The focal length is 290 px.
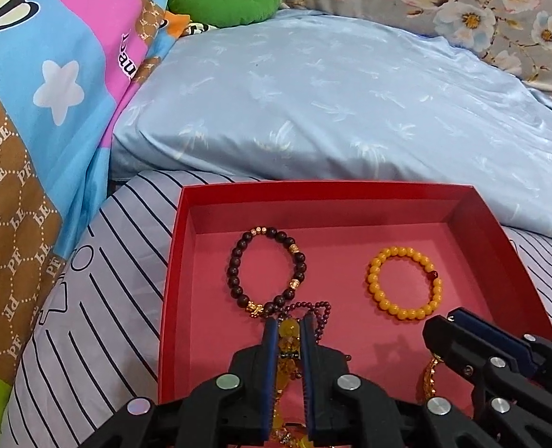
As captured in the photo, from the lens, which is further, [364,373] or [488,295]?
[488,295]

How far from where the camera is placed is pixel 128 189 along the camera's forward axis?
261 mm

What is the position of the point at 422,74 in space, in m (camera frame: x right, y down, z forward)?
(0.282, -0.302, 0.471)

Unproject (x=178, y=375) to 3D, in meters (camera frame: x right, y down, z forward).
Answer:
(-0.053, 0.078, 0.133)

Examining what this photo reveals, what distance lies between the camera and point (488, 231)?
195 mm

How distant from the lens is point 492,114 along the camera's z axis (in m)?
0.398

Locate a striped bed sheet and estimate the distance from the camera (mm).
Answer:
(65, 345), 153 mm

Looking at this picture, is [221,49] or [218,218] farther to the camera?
[221,49]

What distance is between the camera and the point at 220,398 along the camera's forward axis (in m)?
0.068

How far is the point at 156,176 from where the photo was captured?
0.902 ft

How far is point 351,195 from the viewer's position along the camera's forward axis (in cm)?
21.1

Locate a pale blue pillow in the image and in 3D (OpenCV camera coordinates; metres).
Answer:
(336, 107), at (0.066, -0.132, 0.307)

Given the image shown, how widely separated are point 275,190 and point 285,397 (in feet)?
0.443

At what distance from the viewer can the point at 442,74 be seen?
1.690 ft

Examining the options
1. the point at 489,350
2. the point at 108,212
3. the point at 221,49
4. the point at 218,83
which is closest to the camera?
the point at 489,350

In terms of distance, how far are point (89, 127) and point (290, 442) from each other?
0.310 meters

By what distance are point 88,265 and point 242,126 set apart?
186 millimetres

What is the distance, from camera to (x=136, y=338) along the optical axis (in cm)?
16.6

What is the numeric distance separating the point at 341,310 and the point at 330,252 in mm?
48
